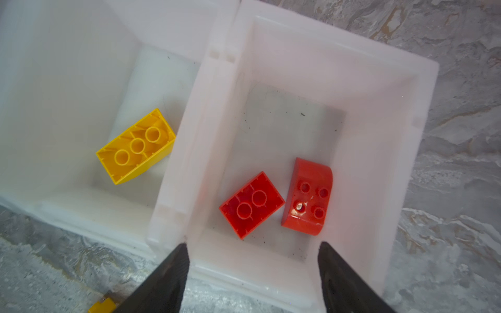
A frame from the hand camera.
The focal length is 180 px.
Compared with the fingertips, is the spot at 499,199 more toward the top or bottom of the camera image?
top

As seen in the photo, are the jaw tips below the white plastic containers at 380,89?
yes

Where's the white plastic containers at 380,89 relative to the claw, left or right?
right

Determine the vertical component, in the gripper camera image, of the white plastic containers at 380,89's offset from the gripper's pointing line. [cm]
6.9cm up

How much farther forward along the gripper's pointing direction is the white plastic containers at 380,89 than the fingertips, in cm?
around 6.4cm

